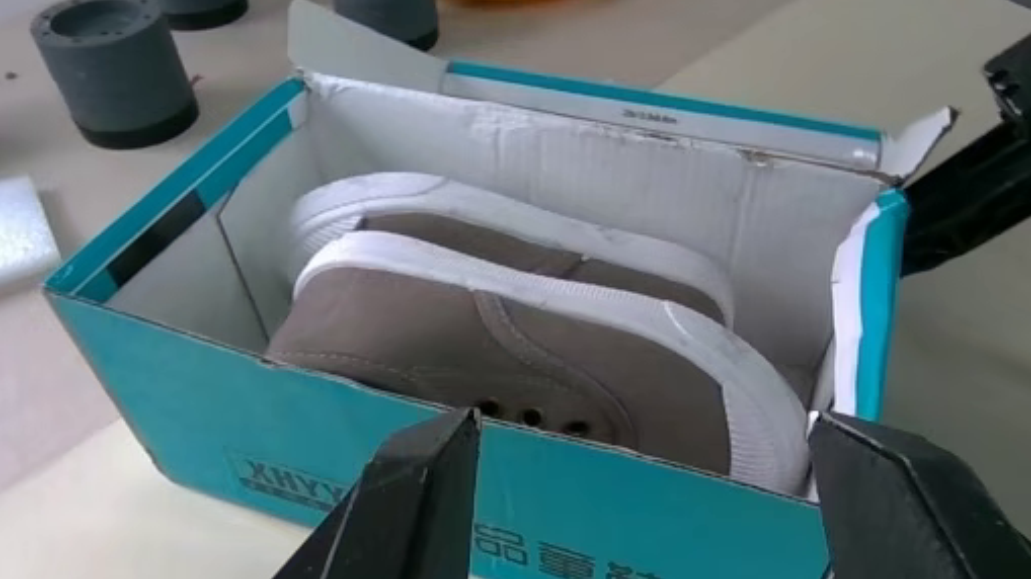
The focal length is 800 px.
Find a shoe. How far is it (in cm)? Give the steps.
Position in the image: (454, 215)
Endpoints: (291, 222), (711, 262)
Apparent size = sqrt((711 - 291)^2 + (262 - 222)^2) = 422 px
Real size ≈ 12.9 cm
Distance = focal length * real size / apparent size = 800 * 12.9 / 422 = 24.5 cm
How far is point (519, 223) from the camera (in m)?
0.234
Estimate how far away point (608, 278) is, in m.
0.226
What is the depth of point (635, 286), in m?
0.226
